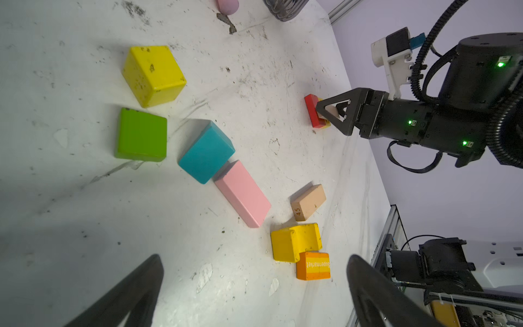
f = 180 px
Operator: Which is horizontally closer to the image's left edge, the green block near 142,136 or the pink block near 240,190?
[a] the pink block [b] the green block
Robot: [b]
Operator: If this photo were rotated 90 degrees counterclockwise, would the pink block near 240,190 be below or above the green block near 142,136?
[a] above [b] below
Robot: [a]
Operator: If you had to point to where the cube near 153,75 isn't, would you point left or right of centre?
[a] right [b] left
Robot: [a]
Operator: Suppose the image is rotated 180 degrees. Which of the green block near 142,136 or the cube near 153,75 would end up nearer the top edge?
[a] the green block [b] the cube
Robot: [a]
